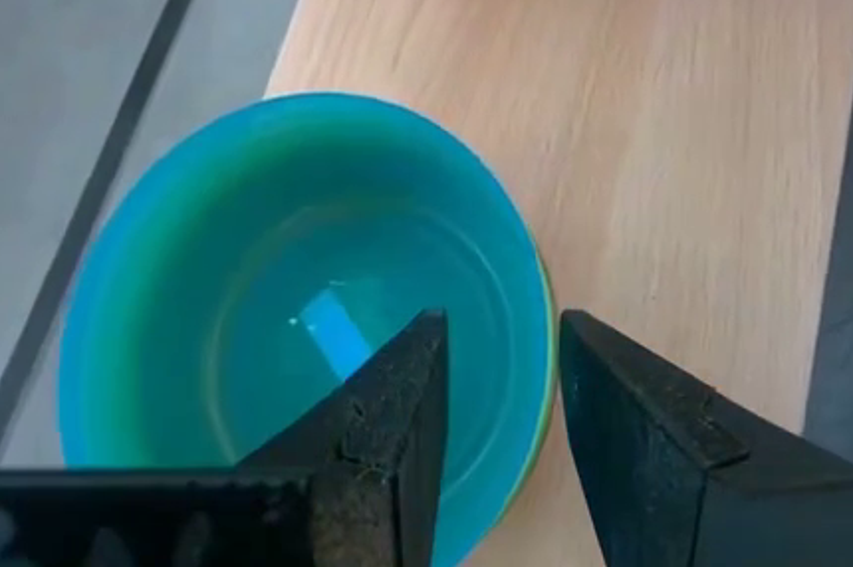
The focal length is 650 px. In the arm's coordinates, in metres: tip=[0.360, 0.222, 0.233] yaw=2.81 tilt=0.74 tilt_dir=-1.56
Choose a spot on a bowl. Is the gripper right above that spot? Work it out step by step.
Bowl: pixel (318, 219)
Going straight down, the gripper lands at: (567, 383)
Error right in the image ≈ -0.060 m
Error up in the image ≈ 0.041 m
Image right, in the arm's axes = (cos(yaw), sin(yaw)) = (cos(2.81), sin(2.81)) = (-0.946, 0.326)
Image up, in the arm's axes = (-sin(yaw), cos(yaw)) = (-0.326, -0.946)
Move = error right × image right + error up × image up = -0.060 × (-0.946, 0.326) + 0.041 × (-0.326, -0.946) = (0.043, -0.058) m
Goal = tip + move = (0.360, 0.222) + (0.043, -0.058) = (0.403, 0.164) m
Distance to move = √(0.043² + (-0.058)²) = 0.072 m
Lined up (within 0.02 m)? 0.072 ≥ 0.02, so no
